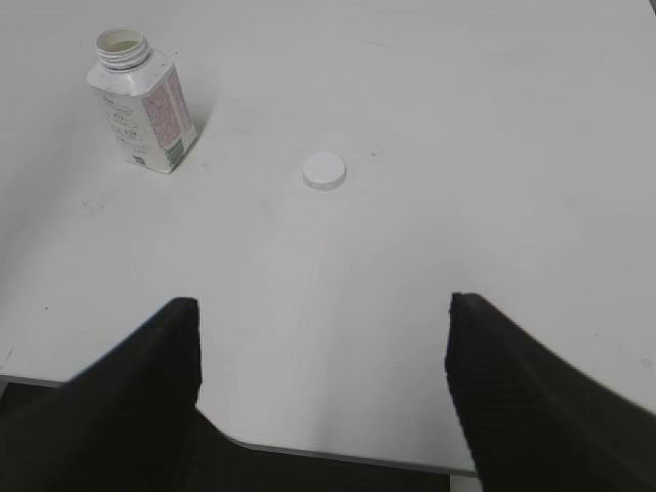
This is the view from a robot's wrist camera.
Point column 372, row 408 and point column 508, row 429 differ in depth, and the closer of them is point column 508, row 429.
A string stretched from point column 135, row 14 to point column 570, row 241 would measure 54.8 centimetres.
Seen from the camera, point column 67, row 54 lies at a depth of 57.2 centimetres.
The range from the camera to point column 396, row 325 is 36.7 centimetres.
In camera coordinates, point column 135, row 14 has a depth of 61.6 centimetres.
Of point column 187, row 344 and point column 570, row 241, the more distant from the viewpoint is point column 570, row 241.
